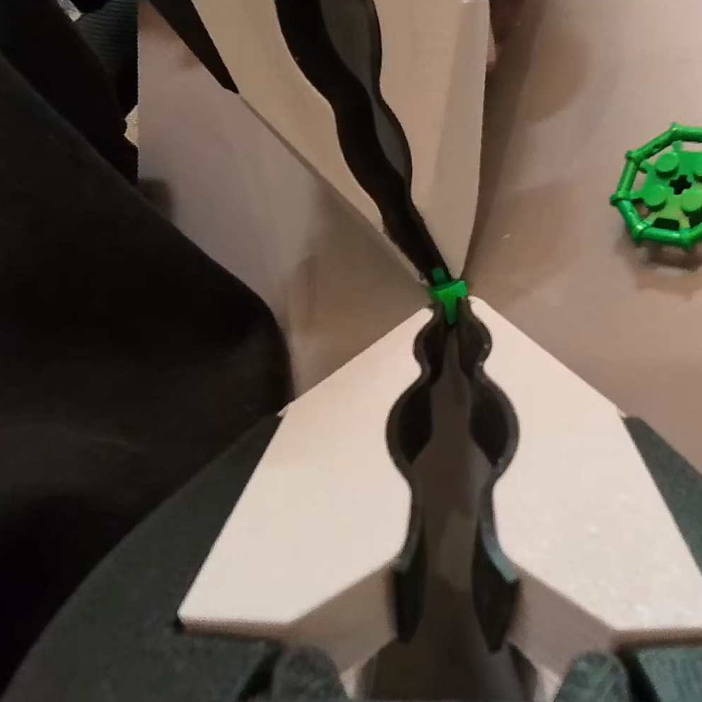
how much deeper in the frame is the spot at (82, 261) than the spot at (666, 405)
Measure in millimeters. The depth gap between the spot at (666, 405) and the farther spot at (82, 261) is 47 mm.
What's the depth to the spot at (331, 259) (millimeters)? The z-distance from the camera to the spot at (331, 259) is 188 mm.
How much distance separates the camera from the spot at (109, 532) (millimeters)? From the viewpoint of this photo, the spot at (109, 532) is 144 mm away.
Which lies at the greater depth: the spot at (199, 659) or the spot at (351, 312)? Between the spot at (199, 659) and the spot at (351, 312), the object deeper in the scene is the spot at (351, 312).
